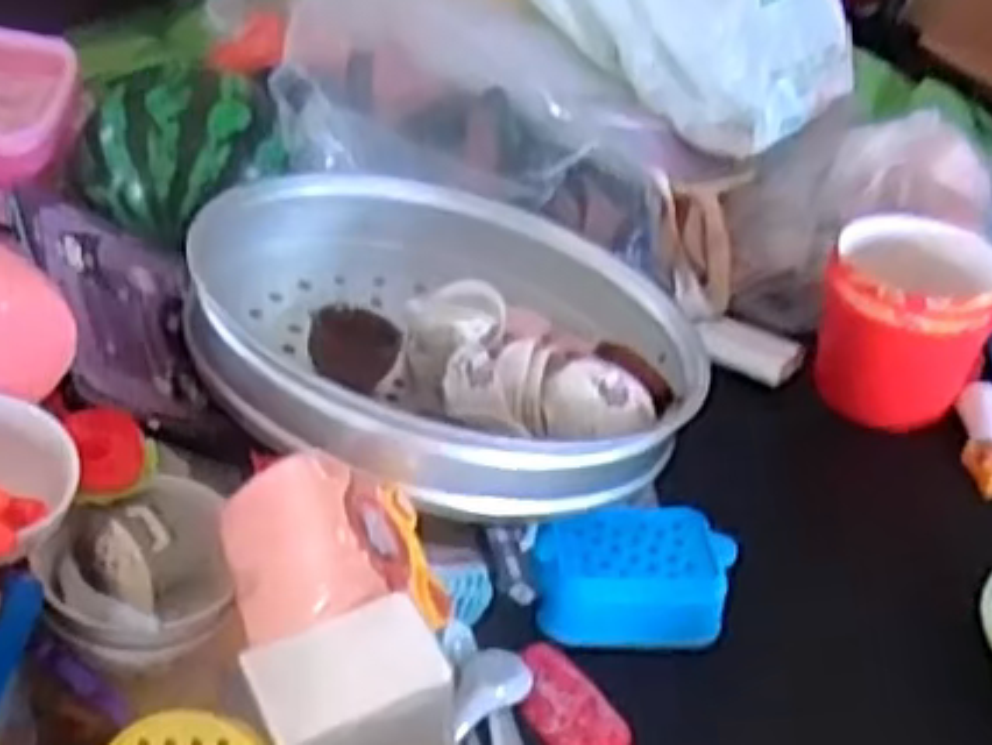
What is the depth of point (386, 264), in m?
0.855
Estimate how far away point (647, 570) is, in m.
0.833
